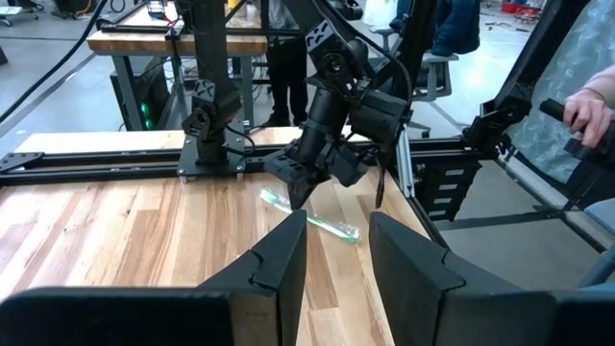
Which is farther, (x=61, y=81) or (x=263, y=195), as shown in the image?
(x=61, y=81)

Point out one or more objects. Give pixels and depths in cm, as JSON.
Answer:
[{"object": "toothbrush", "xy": [332, 226], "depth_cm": 52.6}]

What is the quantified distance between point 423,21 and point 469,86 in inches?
125.36

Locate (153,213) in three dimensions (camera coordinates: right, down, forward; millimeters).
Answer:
(-262, 64, 520)

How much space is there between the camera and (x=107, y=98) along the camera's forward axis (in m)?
2.56

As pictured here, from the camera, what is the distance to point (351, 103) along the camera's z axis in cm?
42.1

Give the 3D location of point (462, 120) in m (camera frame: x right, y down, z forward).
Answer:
(1.289, -0.466, 2.603)

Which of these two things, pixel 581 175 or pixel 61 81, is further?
pixel 61 81

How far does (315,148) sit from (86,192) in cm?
42.2

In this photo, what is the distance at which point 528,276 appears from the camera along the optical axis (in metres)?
1.49

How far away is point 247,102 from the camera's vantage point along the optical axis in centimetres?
153.6

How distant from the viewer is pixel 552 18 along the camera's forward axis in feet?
2.04

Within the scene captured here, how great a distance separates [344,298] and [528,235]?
5.745 feet

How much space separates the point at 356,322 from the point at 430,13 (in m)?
0.48

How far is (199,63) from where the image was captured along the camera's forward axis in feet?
1.62

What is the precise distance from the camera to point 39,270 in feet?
1.38

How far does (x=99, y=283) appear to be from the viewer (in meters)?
0.41

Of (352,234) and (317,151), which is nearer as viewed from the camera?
(317,151)
